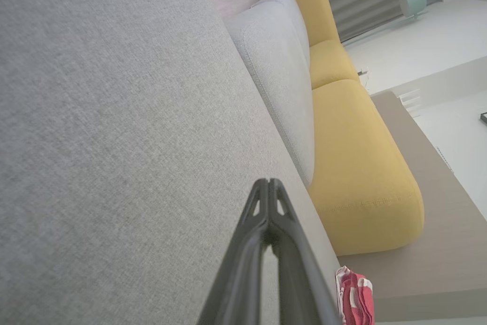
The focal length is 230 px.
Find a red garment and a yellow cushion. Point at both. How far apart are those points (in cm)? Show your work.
Red garment: at (355, 297), depth ≈ 48.3 cm
Yellow cushion: at (364, 190), depth ≈ 77.2 cm
Difference across the image ≈ 24.2 cm
Depth difference = 77.2 − 48.3 = 28.9 cm
Straight-line distance = √(difference across the image² + depth difference²) = √(24.2² + 28.9²) = 37.7 cm
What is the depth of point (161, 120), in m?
0.175
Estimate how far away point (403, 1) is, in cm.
261.7
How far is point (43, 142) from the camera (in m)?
0.108
